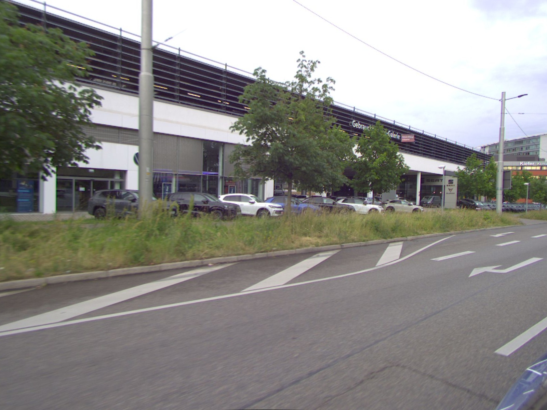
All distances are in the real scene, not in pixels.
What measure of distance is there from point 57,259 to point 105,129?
20.0 metres

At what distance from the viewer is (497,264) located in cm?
895

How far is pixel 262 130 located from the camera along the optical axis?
1266 cm

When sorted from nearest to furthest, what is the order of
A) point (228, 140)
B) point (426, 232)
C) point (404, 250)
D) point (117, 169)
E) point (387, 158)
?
point (404, 250), point (426, 232), point (117, 169), point (228, 140), point (387, 158)

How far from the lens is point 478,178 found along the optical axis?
52.5 metres

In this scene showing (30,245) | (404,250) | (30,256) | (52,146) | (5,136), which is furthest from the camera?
(404,250)

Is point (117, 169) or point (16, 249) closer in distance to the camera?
point (16, 249)

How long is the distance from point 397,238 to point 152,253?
10.8 meters

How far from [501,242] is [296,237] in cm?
910

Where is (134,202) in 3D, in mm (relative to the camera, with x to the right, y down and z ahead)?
(-4687, -85, 11332)

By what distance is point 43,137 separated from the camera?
31.2ft

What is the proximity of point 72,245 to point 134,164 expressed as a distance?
18517 mm

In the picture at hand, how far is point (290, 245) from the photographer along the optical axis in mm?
10603

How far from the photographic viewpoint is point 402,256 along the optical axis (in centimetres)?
1010

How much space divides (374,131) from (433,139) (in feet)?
120

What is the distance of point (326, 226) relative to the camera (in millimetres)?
13150

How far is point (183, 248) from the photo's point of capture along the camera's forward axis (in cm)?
839

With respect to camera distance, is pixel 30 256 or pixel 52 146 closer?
pixel 30 256

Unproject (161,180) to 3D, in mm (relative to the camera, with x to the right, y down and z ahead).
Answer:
(-10625, -2231, 31779)

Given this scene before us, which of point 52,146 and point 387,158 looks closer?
point 52,146

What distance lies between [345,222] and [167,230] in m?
9.02

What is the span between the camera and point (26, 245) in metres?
7.28

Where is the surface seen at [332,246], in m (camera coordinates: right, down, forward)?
(2.03, 1.37, 11.75)
